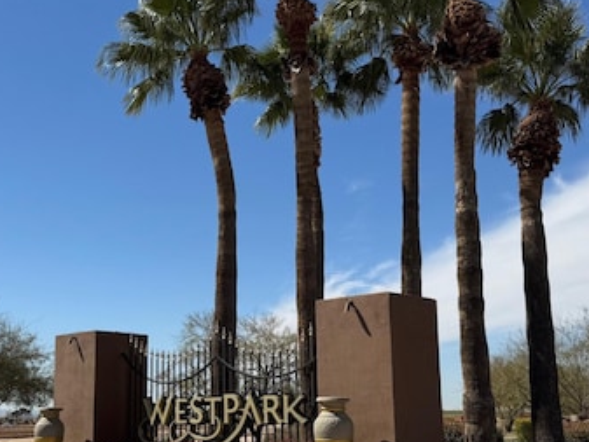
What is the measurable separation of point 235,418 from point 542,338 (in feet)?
23.9

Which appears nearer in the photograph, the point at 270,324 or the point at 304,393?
the point at 304,393

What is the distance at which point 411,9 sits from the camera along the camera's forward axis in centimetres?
1748

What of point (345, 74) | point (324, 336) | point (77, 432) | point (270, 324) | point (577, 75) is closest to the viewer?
point (324, 336)

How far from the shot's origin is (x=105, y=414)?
597 inches

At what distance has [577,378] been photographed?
36.4 m

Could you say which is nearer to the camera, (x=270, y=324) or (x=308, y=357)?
(x=308, y=357)

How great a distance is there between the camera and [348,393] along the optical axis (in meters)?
11.3

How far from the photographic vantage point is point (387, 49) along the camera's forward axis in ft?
69.1

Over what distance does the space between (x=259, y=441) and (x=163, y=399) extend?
2609 mm

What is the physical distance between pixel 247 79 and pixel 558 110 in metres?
8.34

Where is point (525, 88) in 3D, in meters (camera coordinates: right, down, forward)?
(5.19, -2.96, 18.21)

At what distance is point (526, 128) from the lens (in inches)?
692

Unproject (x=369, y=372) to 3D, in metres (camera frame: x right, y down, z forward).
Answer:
(1.08, 2.20, 11.12)

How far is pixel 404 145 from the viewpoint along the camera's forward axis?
18666mm

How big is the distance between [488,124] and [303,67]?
17.4 feet

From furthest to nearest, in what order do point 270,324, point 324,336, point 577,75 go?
point 270,324, point 577,75, point 324,336

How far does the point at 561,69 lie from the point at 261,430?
10.6 meters

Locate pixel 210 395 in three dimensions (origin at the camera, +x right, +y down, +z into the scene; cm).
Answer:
(-157, 328, 1428)

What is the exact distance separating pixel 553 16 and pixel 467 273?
642 centimetres

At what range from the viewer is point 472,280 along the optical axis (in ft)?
49.3

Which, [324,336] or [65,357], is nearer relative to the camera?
[324,336]

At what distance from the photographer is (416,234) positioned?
18.2 m
